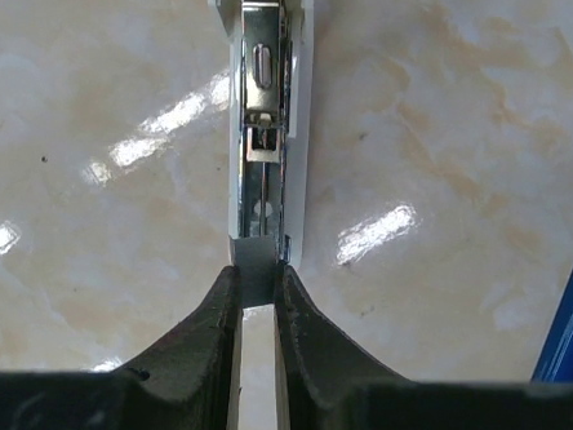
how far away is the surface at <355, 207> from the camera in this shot 204 mm
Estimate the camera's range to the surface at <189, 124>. 197 mm
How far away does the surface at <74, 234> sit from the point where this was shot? 215 mm
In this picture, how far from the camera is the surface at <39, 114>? 198 mm
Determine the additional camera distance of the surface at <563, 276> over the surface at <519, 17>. 31 mm
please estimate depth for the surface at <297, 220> 206 mm
